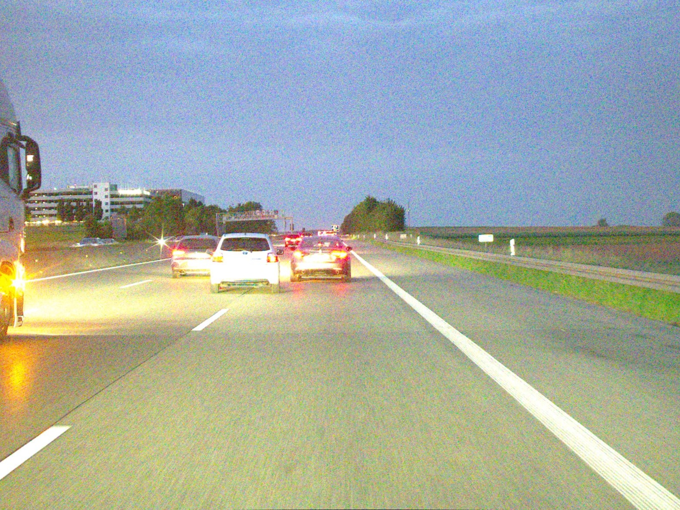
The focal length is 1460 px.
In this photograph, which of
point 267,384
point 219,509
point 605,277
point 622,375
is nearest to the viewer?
point 219,509

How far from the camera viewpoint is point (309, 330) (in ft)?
72.6

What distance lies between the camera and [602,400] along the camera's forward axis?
13.1 meters

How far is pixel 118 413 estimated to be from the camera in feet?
39.4

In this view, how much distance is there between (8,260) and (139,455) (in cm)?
978

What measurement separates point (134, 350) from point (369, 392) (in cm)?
533

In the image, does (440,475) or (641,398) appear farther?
(641,398)

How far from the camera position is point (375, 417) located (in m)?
11.9

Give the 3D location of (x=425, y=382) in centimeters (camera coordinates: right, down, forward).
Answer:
(86, 128, 1469)

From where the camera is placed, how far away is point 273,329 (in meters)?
22.4

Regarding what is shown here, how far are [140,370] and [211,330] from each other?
6471 millimetres

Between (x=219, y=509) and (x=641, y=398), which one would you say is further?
(x=641, y=398)

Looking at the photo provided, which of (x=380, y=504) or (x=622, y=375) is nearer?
(x=380, y=504)

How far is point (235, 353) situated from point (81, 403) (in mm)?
5236

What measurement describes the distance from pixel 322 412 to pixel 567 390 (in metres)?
2.82

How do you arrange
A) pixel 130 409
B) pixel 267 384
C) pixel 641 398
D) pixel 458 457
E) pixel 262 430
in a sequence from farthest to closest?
1. pixel 267 384
2. pixel 641 398
3. pixel 130 409
4. pixel 262 430
5. pixel 458 457

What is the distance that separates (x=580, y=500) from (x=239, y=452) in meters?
2.69

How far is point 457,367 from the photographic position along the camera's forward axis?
16265 millimetres

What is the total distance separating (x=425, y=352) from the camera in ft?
59.4

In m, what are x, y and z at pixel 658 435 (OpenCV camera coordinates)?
(2.37, 1.33, 10.82)

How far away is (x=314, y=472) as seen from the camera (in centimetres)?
923

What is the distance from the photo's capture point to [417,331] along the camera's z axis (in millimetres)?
22096

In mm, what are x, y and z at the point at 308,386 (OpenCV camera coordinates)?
(-308, 1280, 14238)
